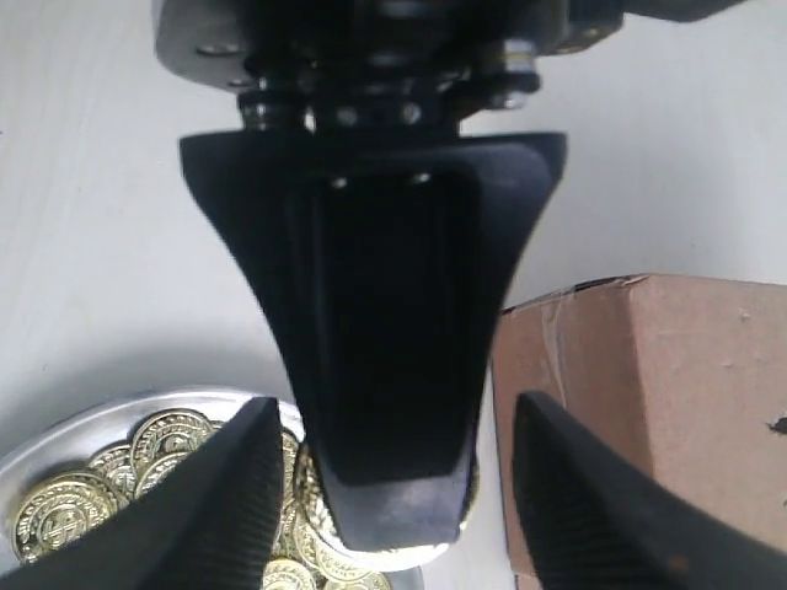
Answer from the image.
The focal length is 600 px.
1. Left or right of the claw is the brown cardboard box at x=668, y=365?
Right.
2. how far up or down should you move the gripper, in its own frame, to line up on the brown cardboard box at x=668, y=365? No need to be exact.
Down by 2 inches.
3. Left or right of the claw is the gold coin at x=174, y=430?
Left.
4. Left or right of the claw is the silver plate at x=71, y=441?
Left.
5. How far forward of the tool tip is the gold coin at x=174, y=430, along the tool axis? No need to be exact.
Approximately 4 inches.
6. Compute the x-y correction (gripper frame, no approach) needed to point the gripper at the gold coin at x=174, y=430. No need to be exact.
Left by 4 inches; down by 3 inches.
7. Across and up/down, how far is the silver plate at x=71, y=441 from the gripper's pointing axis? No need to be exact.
Left by 5 inches; down by 3 inches.
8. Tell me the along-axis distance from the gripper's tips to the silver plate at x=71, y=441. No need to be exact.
Approximately 4 inches.
